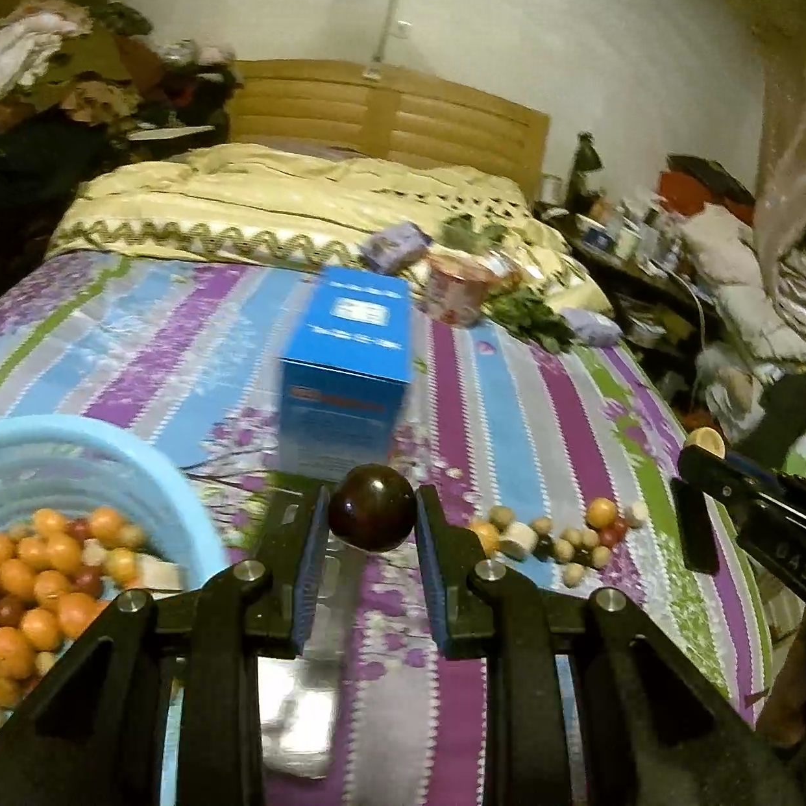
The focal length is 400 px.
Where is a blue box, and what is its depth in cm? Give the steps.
Pixel: (346, 362)
Edge pixels: (281, 364), (407, 386)
Size in pixels = sqrt((407 - 281)^2 + (386 - 364)^2) = 128 px
Physical size ≈ 7.8 cm
Depth = focal length * physical size / size in pixels = 400 * 7.8 / 128 = 24.4 cm
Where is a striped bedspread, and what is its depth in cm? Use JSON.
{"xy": [166, 350], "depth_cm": 52.1}
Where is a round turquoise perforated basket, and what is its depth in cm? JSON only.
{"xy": [72, 464], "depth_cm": 27.5}
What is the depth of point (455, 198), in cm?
122.0
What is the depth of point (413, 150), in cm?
148.7
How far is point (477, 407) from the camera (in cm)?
54.7
